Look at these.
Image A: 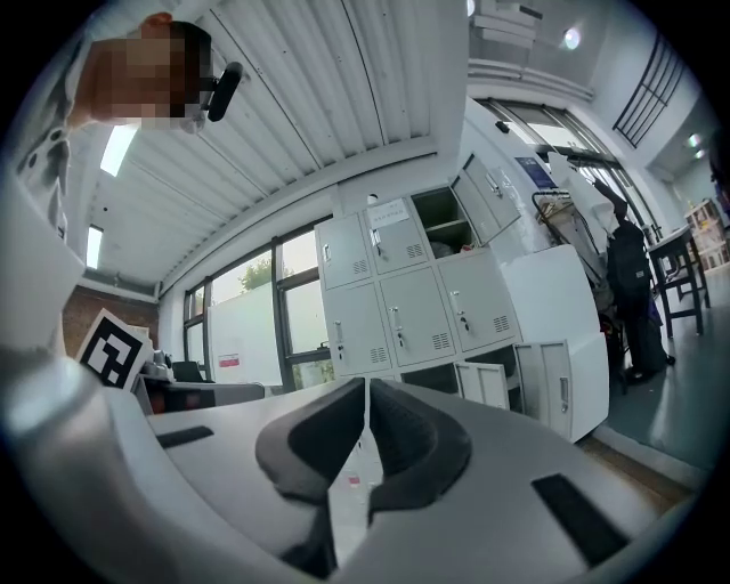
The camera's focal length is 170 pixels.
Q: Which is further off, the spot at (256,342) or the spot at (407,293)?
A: the spot at (256,342)
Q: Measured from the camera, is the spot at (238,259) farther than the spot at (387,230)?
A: yes
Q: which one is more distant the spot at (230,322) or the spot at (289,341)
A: the spot at (230,322)
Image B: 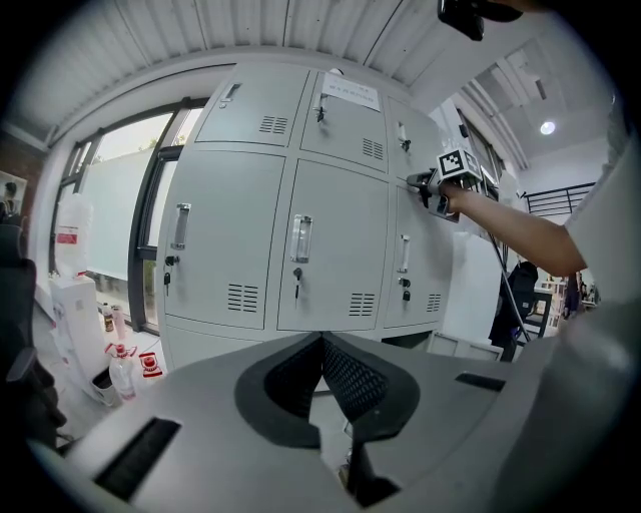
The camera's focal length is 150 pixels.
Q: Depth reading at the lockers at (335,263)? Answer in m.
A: 0.36m
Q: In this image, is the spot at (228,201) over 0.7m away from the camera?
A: no
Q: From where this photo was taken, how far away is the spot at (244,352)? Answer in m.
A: 0.08m
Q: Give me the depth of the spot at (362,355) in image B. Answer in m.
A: 0.07m
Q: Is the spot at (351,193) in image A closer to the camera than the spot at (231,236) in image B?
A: no
